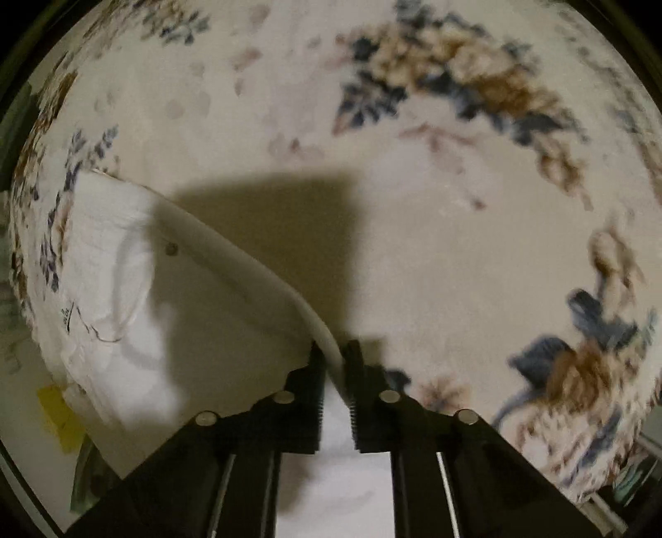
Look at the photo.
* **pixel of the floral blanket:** column 435, row 228
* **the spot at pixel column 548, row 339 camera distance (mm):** 103
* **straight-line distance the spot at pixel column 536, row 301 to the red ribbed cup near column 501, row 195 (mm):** Not in the image.
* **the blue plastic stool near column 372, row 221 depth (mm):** Blue plastic stool not visible.
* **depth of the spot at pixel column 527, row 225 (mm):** 104
